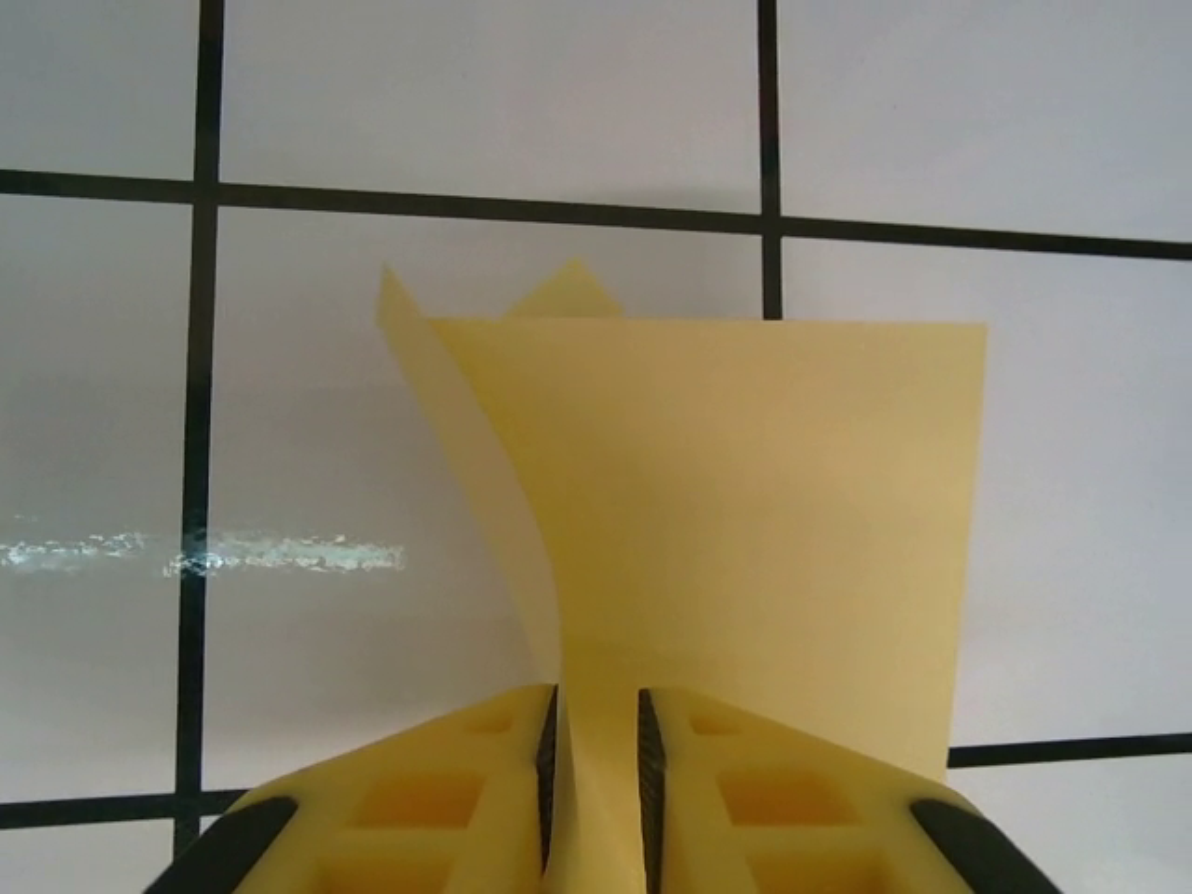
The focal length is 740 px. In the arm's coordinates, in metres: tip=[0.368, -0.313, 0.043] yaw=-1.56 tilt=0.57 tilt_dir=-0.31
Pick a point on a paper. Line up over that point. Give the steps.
Paper: pixel (747, 492)
Spot straight below the gripper: (567, 669)
Error right in the image ≈ 0.031 m
Error up in the image ≈ 0.030 m
Image right, in the arm's axes = (cos(yaw), sin(yaw)) = (cos(-1.56), sin(-1.56)) = (0.011, -1.000)
Image up, in the arm's axes = (-sin(yaw), cos(yaw)) = (1.000, 0.011)
Move = error right × image right + error up × image up = 0.031 × (0.011, -1.000) + 0.030 × (1.000, 0.011) = (0.030, -0.031) m
New position = tip + move = (0.368, -0.313) + (0.030, -0.031) = (0.398, -0.344) m
Length of the move = √(0.030² + (-0.031)²) = 0.043 m
Already lined up (within 0.02 m)? 0.043 ≥ 0.02, so no
